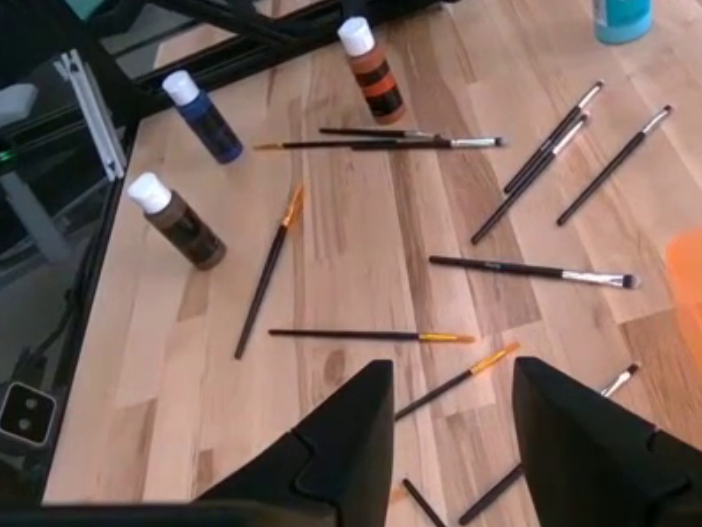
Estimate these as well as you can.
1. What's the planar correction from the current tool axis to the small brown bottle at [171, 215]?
left by 20.5 cm, then down by 5.9 cm
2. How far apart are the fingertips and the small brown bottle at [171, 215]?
41.8 cm
